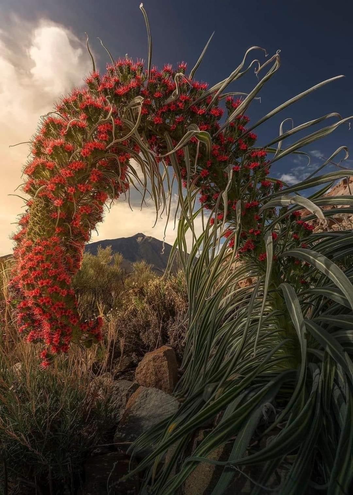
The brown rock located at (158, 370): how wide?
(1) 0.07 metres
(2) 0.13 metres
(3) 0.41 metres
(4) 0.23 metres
4
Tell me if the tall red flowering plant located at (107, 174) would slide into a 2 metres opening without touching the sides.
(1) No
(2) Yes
2
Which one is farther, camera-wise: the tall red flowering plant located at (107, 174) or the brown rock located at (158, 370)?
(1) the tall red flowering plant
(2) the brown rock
2
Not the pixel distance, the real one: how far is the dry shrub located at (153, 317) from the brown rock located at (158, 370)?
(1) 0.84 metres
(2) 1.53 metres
1
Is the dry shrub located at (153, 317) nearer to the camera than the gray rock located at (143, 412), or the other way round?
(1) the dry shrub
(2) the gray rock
2
